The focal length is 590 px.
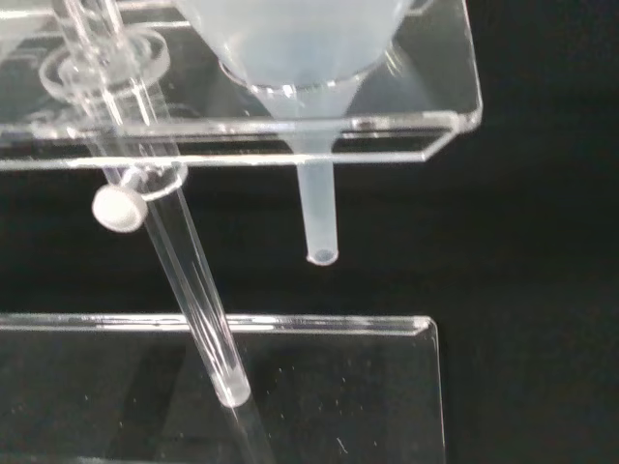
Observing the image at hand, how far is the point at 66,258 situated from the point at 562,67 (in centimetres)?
40.4

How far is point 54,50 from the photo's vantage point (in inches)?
6.76

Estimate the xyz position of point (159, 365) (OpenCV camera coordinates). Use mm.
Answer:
(-80, 70, 313)

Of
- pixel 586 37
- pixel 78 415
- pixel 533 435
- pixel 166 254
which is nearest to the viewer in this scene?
pixel 166 254

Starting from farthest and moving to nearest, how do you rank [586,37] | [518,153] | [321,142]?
[586,37]
[518,153]
[321,142]

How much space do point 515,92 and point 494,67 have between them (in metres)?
0.04

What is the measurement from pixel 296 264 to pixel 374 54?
223mm

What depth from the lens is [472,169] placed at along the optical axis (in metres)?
0.40

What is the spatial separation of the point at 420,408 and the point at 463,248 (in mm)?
110

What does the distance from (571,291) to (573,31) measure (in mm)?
303

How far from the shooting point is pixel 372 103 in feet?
0.47

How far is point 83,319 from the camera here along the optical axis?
343 millimetres

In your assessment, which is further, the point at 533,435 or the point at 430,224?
the point at 430,224

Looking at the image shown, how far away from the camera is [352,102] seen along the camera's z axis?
0.470 ft

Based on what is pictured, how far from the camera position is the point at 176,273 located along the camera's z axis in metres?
0.22

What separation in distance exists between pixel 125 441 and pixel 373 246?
174mm

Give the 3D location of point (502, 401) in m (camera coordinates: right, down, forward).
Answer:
(0.089, 0.079, 0.279)

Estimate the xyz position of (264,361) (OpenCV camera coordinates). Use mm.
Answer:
(-25, 67, 307)

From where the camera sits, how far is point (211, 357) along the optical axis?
25.7 centimetres

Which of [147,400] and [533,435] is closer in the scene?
[533,435]

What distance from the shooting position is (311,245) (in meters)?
0.20

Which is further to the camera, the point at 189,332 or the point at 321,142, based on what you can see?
the point at 189,332

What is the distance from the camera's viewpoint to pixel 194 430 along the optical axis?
0.930 ft
